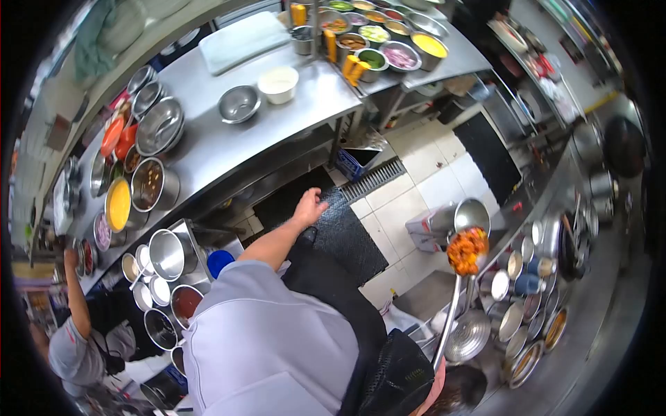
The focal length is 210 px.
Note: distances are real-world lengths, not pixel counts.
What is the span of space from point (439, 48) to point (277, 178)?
1137 millimetres

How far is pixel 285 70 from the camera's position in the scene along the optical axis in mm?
643

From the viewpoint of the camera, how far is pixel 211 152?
25.68 inches

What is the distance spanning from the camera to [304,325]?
0.180 m

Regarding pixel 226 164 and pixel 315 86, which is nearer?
pixel 226 164

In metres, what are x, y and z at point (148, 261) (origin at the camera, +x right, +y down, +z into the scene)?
(-0.650, 0.194, 0.526)

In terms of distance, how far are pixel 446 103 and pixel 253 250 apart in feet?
5.662

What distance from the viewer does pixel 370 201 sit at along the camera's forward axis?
1533 millimetres

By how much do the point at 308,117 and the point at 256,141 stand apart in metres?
0.195

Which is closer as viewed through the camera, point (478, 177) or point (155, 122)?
point (155, 122)

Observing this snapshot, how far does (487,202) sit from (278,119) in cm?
185.9

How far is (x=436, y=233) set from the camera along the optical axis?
1103mm

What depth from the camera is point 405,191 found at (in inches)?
62.00

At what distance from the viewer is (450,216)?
112.3 cm

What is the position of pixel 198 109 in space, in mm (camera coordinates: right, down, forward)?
(-535, -387, 666)

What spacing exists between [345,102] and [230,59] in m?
0.524

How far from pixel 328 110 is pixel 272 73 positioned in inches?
10.04

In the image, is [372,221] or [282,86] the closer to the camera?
[282,86]

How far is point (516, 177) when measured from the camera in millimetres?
1639

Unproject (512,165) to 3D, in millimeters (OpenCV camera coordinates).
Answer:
(1913, -435, 1645)

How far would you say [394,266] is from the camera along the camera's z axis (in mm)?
1466
